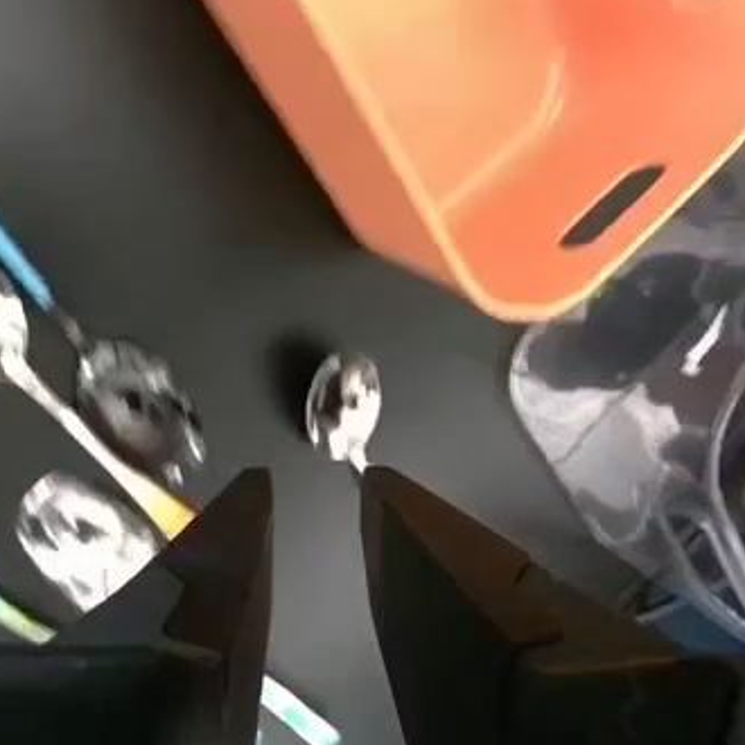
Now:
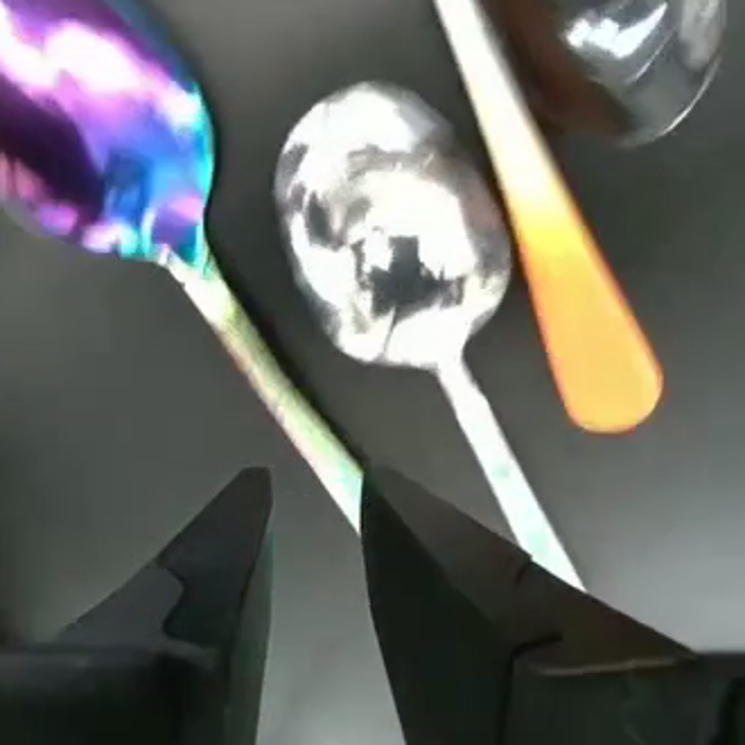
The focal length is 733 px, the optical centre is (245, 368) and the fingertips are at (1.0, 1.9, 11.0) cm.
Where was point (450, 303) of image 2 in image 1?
[124, 560]
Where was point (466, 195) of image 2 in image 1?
[111, 504]
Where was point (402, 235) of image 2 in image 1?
[80, 518]
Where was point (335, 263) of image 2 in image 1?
[54, 554]
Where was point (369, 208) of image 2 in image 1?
[62, 516]
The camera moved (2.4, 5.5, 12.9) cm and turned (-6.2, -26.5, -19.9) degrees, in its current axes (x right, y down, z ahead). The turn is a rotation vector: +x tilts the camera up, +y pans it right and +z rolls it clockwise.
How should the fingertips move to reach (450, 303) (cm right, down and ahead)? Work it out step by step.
In image 1: (124, 560)
Lens distortion: small
Corrected for the turn = (124, 560) rotated by (6.2, 26.5, 19.9) degrees = (417, 487)
Disparity in y = 487 - 303 = 184 px
Pixels from centre = 487 - 368 = 119 px
Depth = (focal length * move down - pixels from centre * move ahead) / disparity = (733 * 5.5 - 119 * 12.9) / 184 = (4031.5 - 1535.1) / 184 = 2496.4 / 184 = 13.6 cm
Right of the camera = (x - centre x) * depth / focal length = (450 - 245) * 13.6 / 733 = 3.8 cm
Down from the camera = (y - centre y) * depth / focal length = (303 - 368) * 13.6 / 733 = -1.2 cm
Offset = (right, down, depth) - fingertips = (3.8, -1.2, 13.6) - (1.0, 1.9, 11.0) = (2.8, -3.1, 2.6) cm
Is that point where the fingertips would close? no
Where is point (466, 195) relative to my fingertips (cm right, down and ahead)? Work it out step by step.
In image 1: (111, 504)
Lens distortion: small
Corrected for the turn = (111, 504) rotated by (6.2, 26.5, 19.9) degrees = (425, 430)
Disparity in y = 430 - 195 = 235 px
Pixels from centre = 430 - 368 = 62 px
Depth = (focal length * move down - pixels from centre * move ahead) / disparity = (733 * 5.5 - 62 * 12.9) / 235 = (4031.5 - 799.8) / 235 = 3231.7 / 235 = 13.8 cm
Right of the camera = (x - centre x) * depth / focal length = (466 - 245) * 13.8 / 733 = 4.2 cm
Down from the camera = (y - centre y) * depth / focal length = (195 - 368) * 13.8 / 733 = -3.3 cm
Offset = (right, down, depth) - fingertips = (4.2, -3.3, 13.8) - (1.0, 1.9, 11.0) = (3.2, -5.2, 2.8) cm
Is that point where the fingertips would close? no
